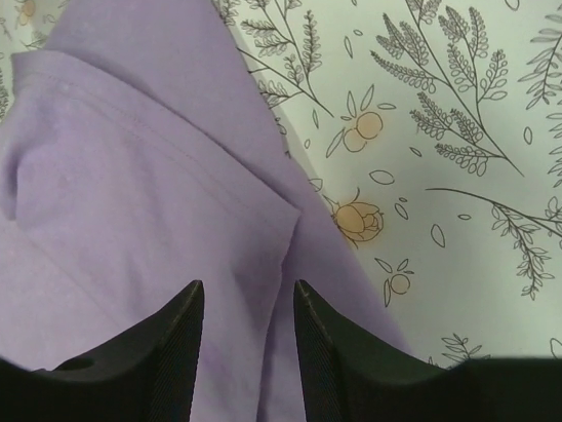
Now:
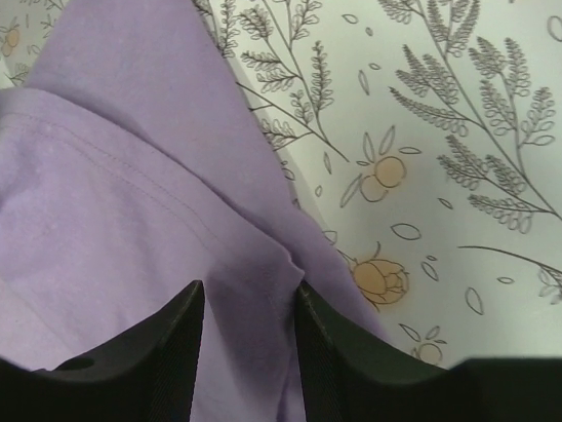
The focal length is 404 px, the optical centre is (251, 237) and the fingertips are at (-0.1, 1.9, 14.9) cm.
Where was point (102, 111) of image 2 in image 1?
[115, 72]
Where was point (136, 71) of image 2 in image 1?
[146, 36]
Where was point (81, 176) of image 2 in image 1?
[95, 131]
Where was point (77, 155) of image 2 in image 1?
[91, 112]
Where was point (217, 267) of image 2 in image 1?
[218, 211]
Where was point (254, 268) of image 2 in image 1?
[252, 211]
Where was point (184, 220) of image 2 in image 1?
[188, 170]
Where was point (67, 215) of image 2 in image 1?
[81, 167]
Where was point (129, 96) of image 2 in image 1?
[140, 58]
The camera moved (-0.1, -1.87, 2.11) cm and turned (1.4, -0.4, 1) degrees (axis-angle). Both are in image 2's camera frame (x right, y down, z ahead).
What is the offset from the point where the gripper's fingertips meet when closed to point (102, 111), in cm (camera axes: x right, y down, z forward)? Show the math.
In image 1: (115, 72)
Lens distortion: small
Without the rotation = (115, 72) rotated by (-1.4, 0.4, -1) degrees = (117, 86)
Parallax in y = 86 - 111 = -25 px
Pixels from centre = 86 - 237 = -151 px
Depth = (focal length * move down - pixels from centre * move ahead) / parallax = (404 * (-1.87) - (-151) * 2.11) / (-25) = (-755.48 - (-318.61)) / (-25) = -436.87 / (-25) = 17.5 cm
Right of the camera = (x - centre x) * depth / focal length = (102 - 251) * 17.5 / 404 = -6.5 cm
Down from the camera = (y - centre y) * depth / focal length = (111 - 237) * 17.5 / 404 = -5.5 cm
Offset = (right, down, depth) - fingertips = (-6.5, -5.5, 17.5) - (-0.1, 1.9, 14.9) = (-6.4, -7.4, 2.6) cm
Between the fingers? no
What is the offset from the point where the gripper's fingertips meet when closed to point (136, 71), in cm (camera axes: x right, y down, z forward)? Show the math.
In image 1: (146, 36)
Lens distortion: small
Without the rotation = (146, 36) rotated by (-1.4, 0.4, -1) degrees = (147, 50)
Parallax in y = 50 - 71 = -21 px
Pixels from centre = 50 - 237 = -187 px
Depth = (focal length * move down - pixels from centre * move ahead) / parallax = (404 * (-1.87) - (-187) * 2.11) / (-21) = (-755.48 - (-394.57)) / (-21) = -360.91 / (-21) = 17.2 cm
Right of the camera = (x - centre x) * depth / focal length = (136 - 251) * 17.2 / 404 = -4.9 cm
Down from the camera = (y - centre y) * depth / focal length = (71 - 237) * 17.2 / 404 = -7.1 cm
Offset = (right, down, depth) - fingertips = (-4.9, -7.1, 17.2) - (-0.1, 1.9, 14.9) = (-4.8, -9.0, 2.3) cm
Between the fingers? no
